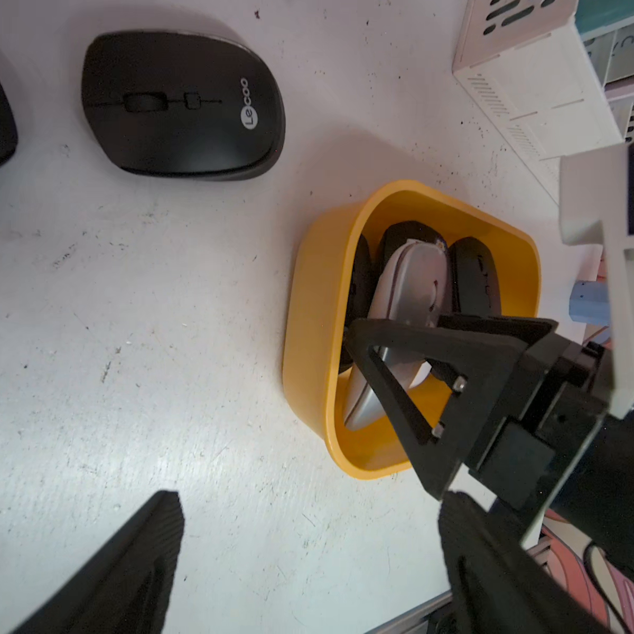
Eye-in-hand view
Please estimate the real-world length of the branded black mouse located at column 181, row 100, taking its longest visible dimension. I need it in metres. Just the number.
0.090
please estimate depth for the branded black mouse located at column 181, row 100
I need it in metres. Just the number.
0.158
